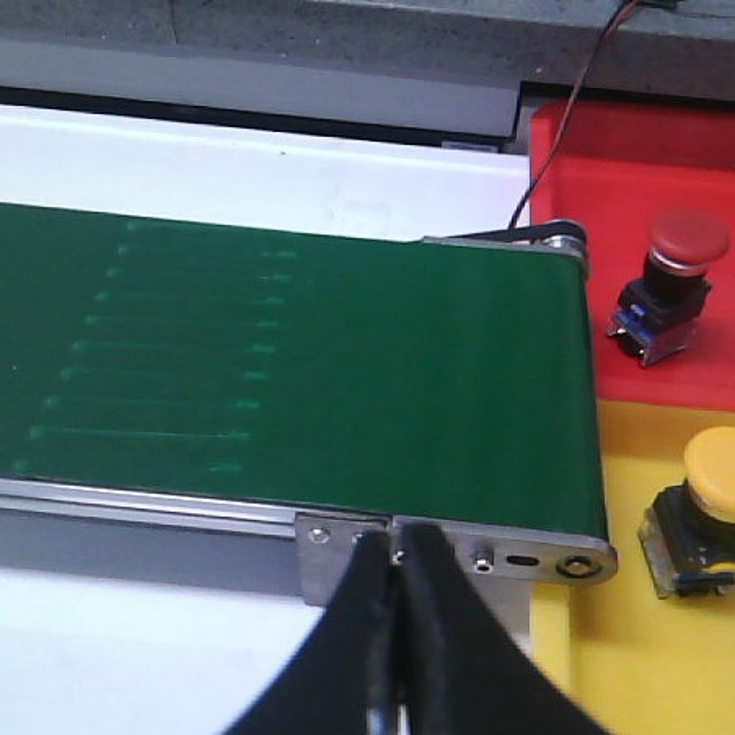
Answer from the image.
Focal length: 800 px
**Question:** Based on the image, is the red button less than 0.08 m across?
**Answer:** Yes.

**Question:** Horizontally speaking, does the red button need to move left or right to be in the middle of the image?
**Answer:** Left.

